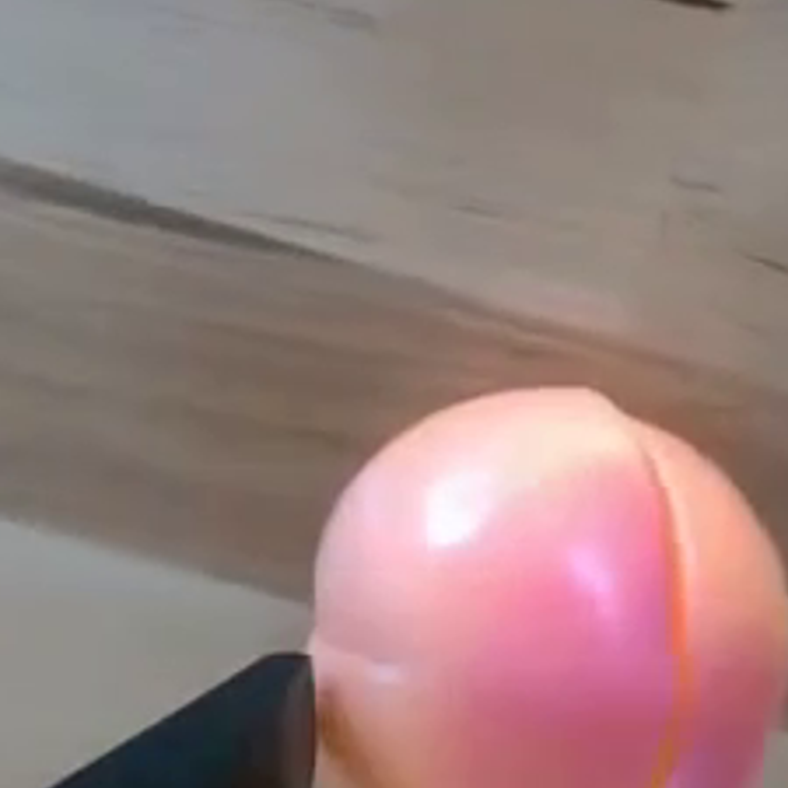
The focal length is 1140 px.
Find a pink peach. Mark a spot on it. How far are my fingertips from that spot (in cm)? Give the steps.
Where the fingertips would meet: at (613, 701), depth ≈ 10.9 cm
Pink peach: at (555, 642), depth ≈ 10.4 cm
Forward = object depth - fingertip depth = 10.4 - 10.9 = -0.5 cm
Right of the fingertips ≈ -0.6 cm
Down from the fingertips ≈ -0.6 cm
Straight-line distance = sqrt(forward^2 + right^2 + down^2) = sqrt((-0.5)^2 + (-0.6)^2 + (-0.6)^2) = 1.0 cm
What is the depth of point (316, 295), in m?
0.134
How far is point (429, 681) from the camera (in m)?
0.106
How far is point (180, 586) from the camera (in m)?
0.148
